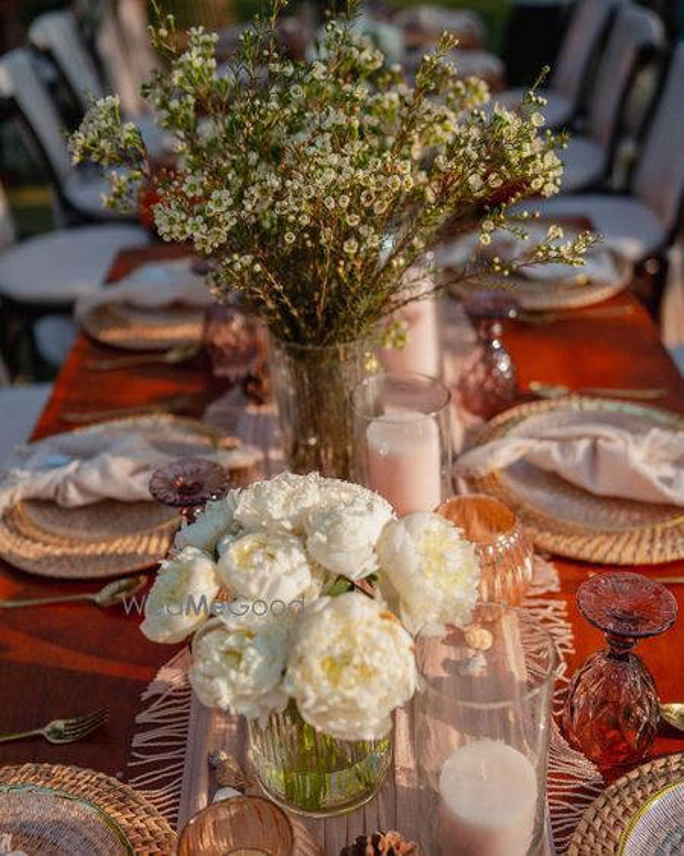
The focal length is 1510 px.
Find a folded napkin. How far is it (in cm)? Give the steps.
Position in the image: (151, 289)
Edges: (76, 301), (202, 282)
Apparent span = sqrt((202 - 76)^2 + (301 - 282)^2) = 127 px
Real span ≈ 18.7 cm
Depth = focal length * real span / apparent span = 1510 * 18.7 / 127 = 222.3 cm
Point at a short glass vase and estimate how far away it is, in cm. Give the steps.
Position in the image: (315, 765)
Edges: (250, 748), (382, 783)
Apparent span = sqrt((382 - 250)^2 + (783 - 748)^2) = 137 px
Real span ≈ 11.3 cm
Depth = focal length * real span / apparent span = 1510 * 11.3 / 137 = 124.5 cm
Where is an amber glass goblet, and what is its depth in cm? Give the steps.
Position in the image: (616, 669)
Edges: (604, 765), (630, 573)
Apparent span = sqrt((630 - 604)^2 + (765 - 573)^2) = 194 px
Real span ≈ 16.6 cm
Depth = focal length * real span / apparent span = 1510 * 16.6 / 194 = 129.2 cm
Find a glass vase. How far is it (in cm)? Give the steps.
Position in the image: (318, 402)
Edges: (316, 470), (319, 347)
Apparent span = sqrt((319 - 316)^2 + (470 - 347)^2) = 123 px
Real span ≈ 13.3 cm
Depth = focal length * real span / apparent span = 1510 * 13.3 / 123 = 163.3 cm
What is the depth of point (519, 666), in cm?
117.6
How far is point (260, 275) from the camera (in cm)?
150.6
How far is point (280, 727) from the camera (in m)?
1.204
